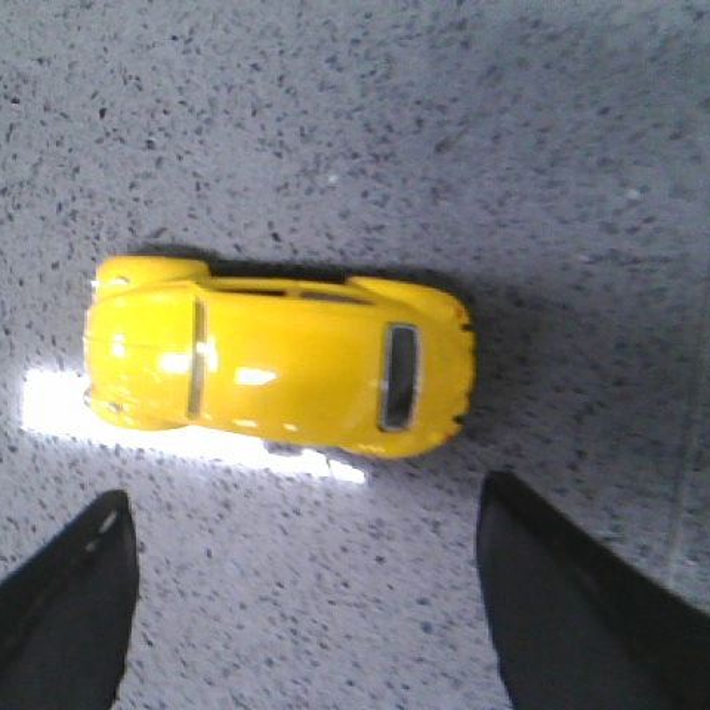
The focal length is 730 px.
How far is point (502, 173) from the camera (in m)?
0.201
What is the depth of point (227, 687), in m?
0.217
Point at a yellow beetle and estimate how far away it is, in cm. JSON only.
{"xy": [358, 366], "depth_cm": 17.6}
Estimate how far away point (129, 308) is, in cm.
18.7
